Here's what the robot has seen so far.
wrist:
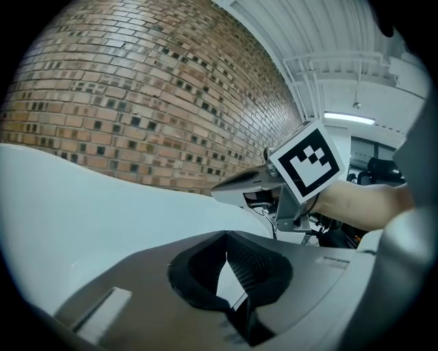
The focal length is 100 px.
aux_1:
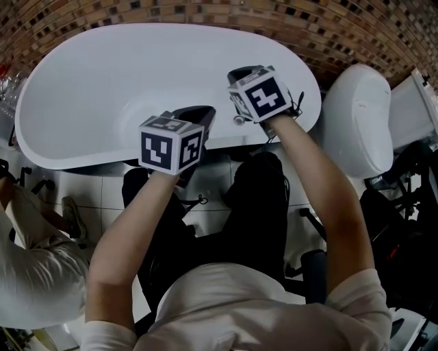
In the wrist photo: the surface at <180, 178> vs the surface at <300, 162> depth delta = 553 mm
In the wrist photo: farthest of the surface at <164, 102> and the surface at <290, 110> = the surface at <290, 110>
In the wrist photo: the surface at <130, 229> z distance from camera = 419 mm
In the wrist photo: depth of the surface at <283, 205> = 109 mm
